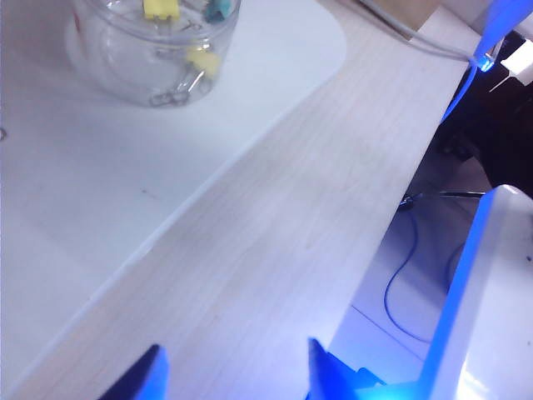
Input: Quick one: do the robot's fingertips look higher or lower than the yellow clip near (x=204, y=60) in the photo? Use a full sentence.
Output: In the photo, the robot's fingertips appear lower than the yellow clip near (x=204, y=60).
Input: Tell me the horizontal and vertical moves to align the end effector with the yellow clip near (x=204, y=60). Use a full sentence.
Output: The in-plane displacement between the gripper axis and the yellow clip near (x=204, y=60) amounts to 1.8in left and 1.3in up.
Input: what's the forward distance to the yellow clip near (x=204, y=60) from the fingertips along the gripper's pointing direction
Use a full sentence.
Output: Depth-wise, along the approach, the yellow clip near (x=204, y=60) lies in front of the fingers by 9.5in.
